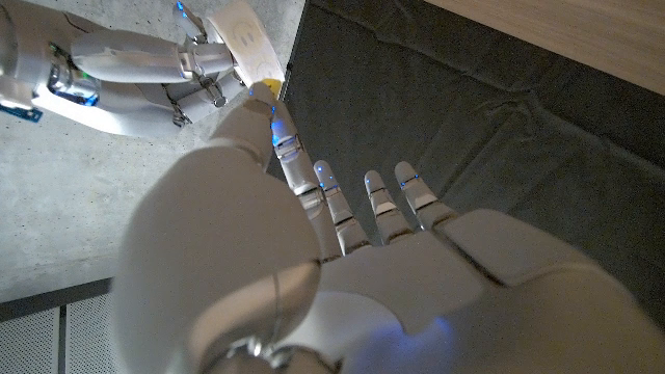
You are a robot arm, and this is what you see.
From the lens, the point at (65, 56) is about 15.6 centimeters away.
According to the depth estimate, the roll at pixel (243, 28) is 17.1 centimeters from the camera.
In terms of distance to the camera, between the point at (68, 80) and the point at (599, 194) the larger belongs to the point at (599, 194).
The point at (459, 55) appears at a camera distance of 48.7 centimeters.
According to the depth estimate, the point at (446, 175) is 51.4 centimeters from the camera.
